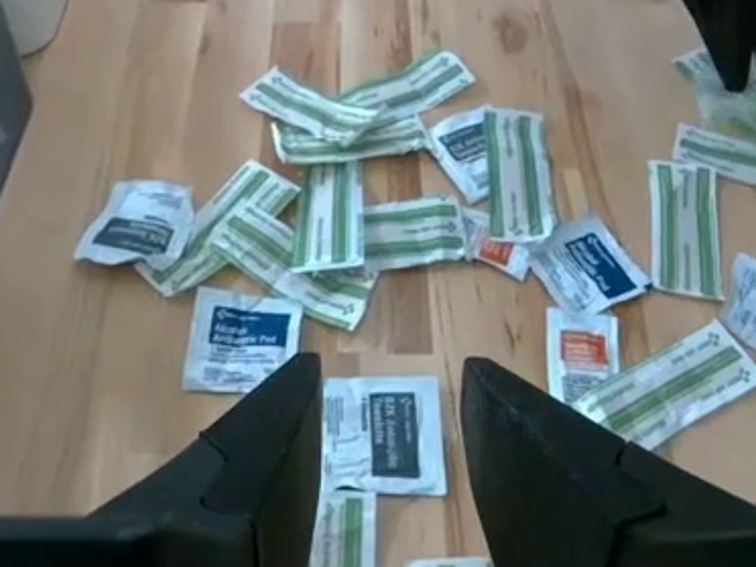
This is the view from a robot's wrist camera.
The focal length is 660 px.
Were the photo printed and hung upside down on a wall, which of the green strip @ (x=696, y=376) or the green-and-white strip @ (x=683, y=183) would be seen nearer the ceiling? The green strip
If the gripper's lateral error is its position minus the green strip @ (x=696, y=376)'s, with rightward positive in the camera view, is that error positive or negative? Negative
